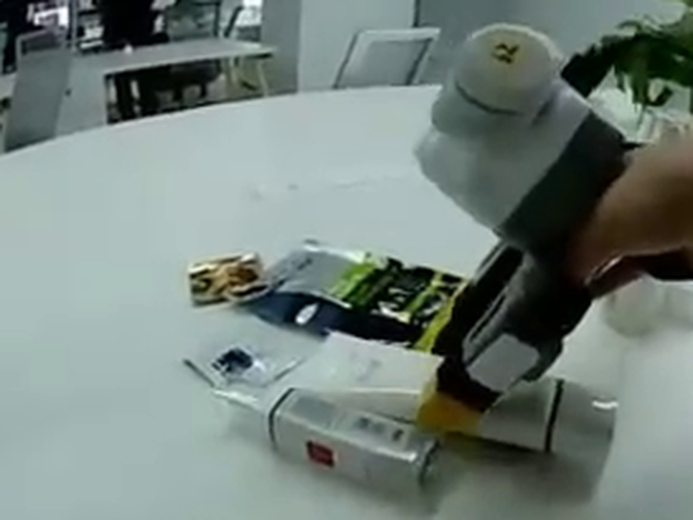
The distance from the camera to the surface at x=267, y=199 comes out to 61 cm.
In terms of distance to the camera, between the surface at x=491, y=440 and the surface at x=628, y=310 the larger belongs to the surface at x=628, y=310.
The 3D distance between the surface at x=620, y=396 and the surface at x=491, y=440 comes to 10 cm.
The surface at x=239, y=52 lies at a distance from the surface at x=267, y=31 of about 69 cm.
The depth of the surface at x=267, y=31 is 307 cm.
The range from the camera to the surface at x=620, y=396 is 30 cm.
